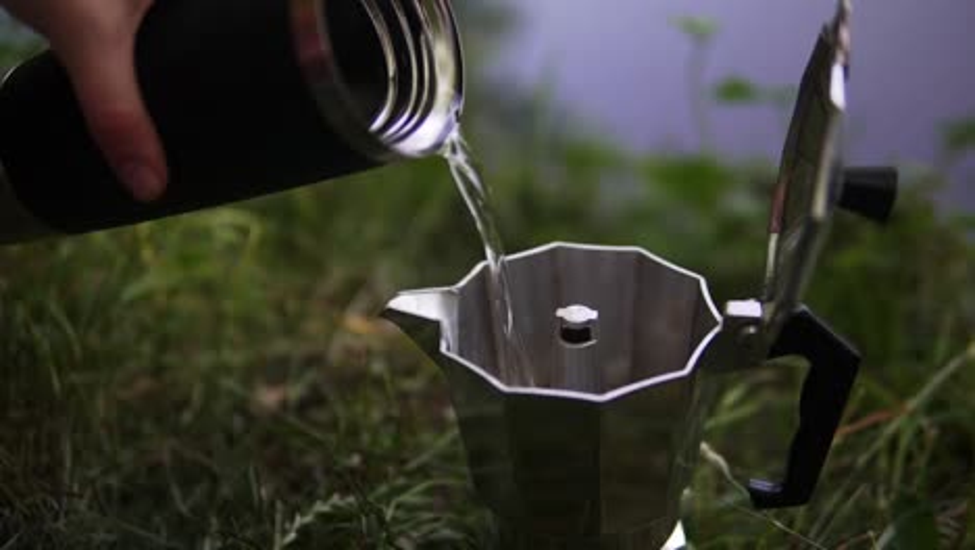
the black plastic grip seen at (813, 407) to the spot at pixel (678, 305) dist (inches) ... 3.0
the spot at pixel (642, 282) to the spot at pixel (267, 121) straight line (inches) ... 7.1
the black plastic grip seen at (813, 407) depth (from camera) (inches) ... 24.9
